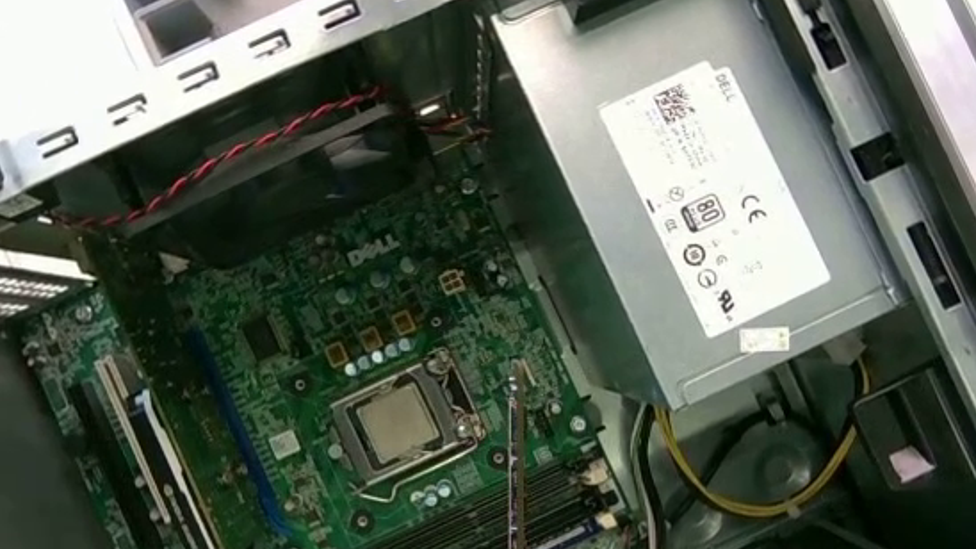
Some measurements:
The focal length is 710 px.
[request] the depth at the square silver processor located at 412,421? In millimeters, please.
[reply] 350
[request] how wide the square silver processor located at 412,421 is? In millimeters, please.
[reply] 68
